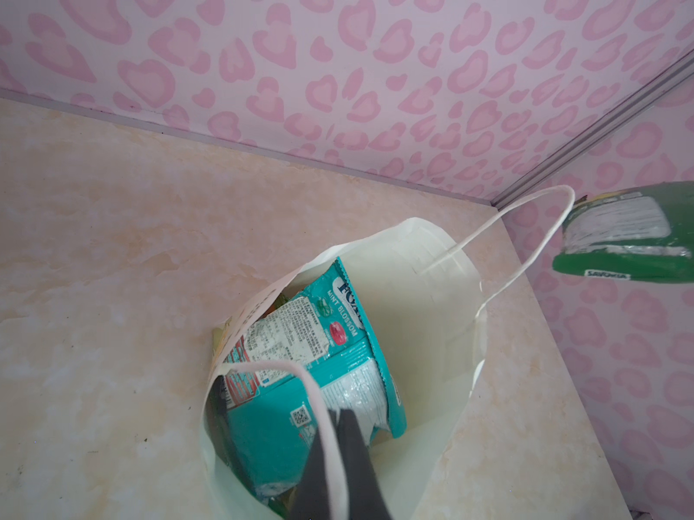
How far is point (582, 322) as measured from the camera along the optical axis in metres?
0.74

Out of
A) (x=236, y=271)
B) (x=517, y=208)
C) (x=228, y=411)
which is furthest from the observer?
(x=517, y=208)

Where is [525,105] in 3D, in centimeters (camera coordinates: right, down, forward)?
(36.9, -30.0, 62.2)

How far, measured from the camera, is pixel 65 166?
1.228 feet

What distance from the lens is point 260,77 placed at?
1.511 ft

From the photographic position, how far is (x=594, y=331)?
71.7cm

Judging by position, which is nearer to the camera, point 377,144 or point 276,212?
point 276,212

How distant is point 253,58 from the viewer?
434mm

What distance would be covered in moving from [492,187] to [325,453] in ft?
3.01

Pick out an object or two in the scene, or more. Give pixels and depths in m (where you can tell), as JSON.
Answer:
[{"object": "green-yellow packet", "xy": [660, 234]}, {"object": "teal-white packet", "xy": [273, 418], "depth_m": 0.216}]

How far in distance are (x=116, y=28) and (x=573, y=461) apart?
1.01 metres

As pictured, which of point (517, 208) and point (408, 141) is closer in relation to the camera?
point (408, 141)

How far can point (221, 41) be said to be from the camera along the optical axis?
0.41m

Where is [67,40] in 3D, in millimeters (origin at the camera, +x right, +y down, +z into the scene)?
(-368, -270, 367)

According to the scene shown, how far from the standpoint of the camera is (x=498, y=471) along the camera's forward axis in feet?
1.62

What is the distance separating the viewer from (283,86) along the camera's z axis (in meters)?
0.48

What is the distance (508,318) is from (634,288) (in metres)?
0.27

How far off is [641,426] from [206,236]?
3.062ft
